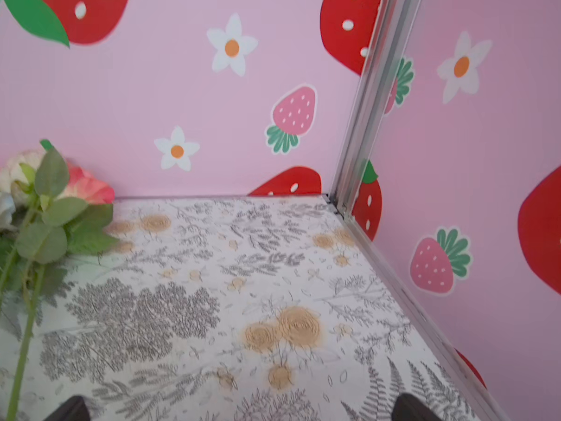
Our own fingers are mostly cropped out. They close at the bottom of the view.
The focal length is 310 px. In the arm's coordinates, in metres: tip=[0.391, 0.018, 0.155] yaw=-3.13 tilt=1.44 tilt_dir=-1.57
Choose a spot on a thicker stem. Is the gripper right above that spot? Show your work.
Thicker stem: at (41, 269)
Spot straight below the gripper: below the picture
Error right in the picture ≈ -0.180 m
Error up in the picture ≈ 0.182 m
Picture right, in the arm's axes = (cos(yaw), sin(yaw)) = (cos(-3.13), sin(-3.13)) = (-1.000, -0.012)
Picture up, in the arm's axes = (-sin(yaw), cos(yaw)) = (0.012, -1.000)
Move = error right × picture right + error up × picture up = -0.180 × (-1.000, -0.012) + 0.182 × (0.012, -1.000) = (0.182, -0.180) m
Target = tip + move = (0.391, 0.018) + (0.182, -0.180) = (0.573, -0.162) m
Length of the move = √(0.182² + (-0.180)²) = 0.256 m
Lined up (within 0.02 m)? 0.256 ≥ 0.02, so no
